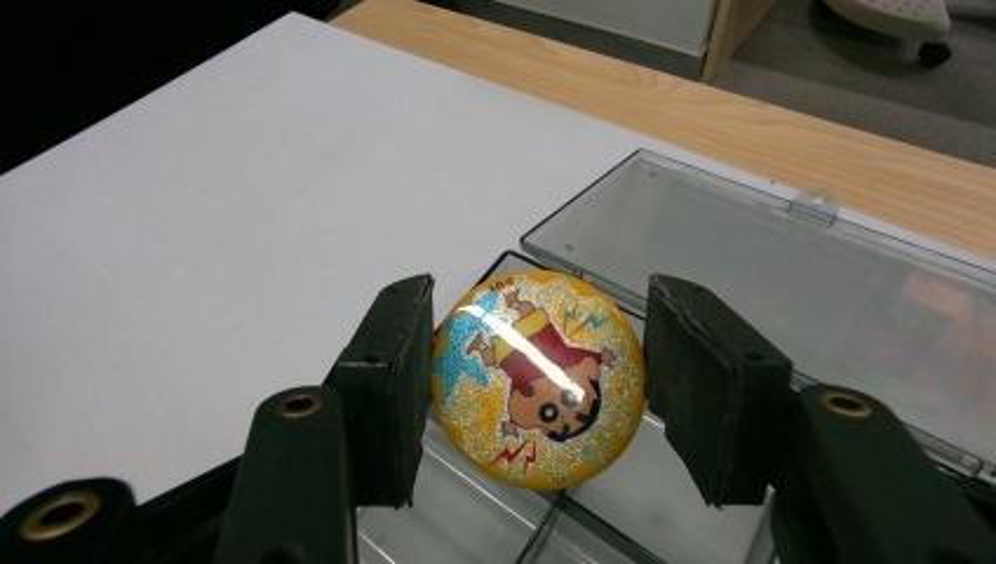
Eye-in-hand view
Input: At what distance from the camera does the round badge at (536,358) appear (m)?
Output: Somewhere near 0.09 m.
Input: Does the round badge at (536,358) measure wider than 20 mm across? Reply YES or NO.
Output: YES
